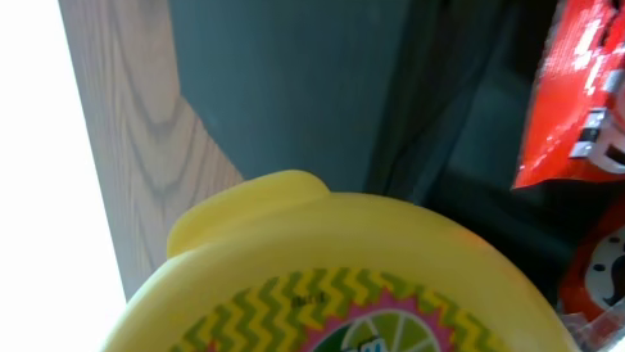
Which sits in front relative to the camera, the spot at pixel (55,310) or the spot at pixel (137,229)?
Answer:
The spot at pixel (137,229).
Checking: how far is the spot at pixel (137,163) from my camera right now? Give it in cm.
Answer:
39.9 centimetres.
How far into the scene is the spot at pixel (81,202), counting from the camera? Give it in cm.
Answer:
50.3 centimetres.
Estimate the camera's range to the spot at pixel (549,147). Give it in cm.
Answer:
12.3 centimetres.
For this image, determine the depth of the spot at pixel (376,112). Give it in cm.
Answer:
11.1 centimetres.
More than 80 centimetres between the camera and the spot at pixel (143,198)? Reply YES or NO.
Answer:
NO.
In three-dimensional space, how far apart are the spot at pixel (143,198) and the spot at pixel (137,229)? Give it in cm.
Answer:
7.5 centimetres.
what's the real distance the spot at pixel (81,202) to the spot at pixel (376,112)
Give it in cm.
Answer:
48.9 centimetres.
